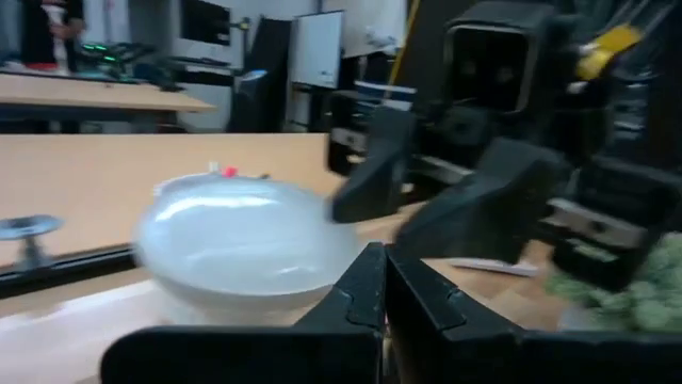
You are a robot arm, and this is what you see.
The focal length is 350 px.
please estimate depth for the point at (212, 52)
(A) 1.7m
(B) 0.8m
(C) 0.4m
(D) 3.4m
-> D
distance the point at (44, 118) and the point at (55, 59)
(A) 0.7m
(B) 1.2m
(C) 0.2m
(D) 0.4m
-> B
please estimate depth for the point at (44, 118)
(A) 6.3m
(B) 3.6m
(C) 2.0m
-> C
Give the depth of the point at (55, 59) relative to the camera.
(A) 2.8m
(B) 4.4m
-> A
